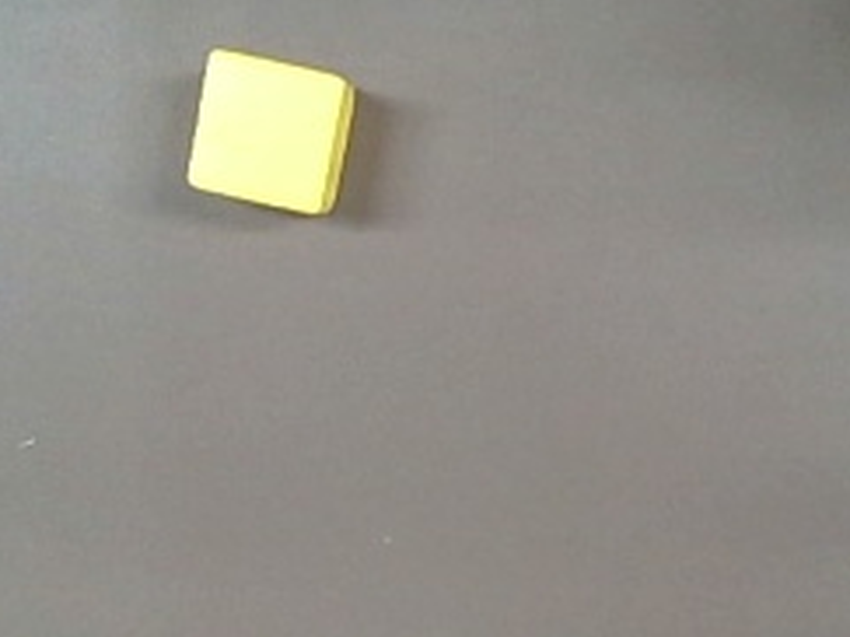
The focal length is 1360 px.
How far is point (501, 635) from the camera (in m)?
0.574
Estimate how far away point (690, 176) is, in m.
0.532
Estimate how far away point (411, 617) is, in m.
0.573
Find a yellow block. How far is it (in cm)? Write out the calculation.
Location: (271, 120)
Endpoints: (199, 118), (343, 147)
Size in pixels = √((343 − 199)² + (147 − 118)²) = 147 px
Real size ≈ 5.3 cm
Depth = focal length × real size ÷ size in pixels = 1360 × 5.3 ÷ 147 = 49.0 cm
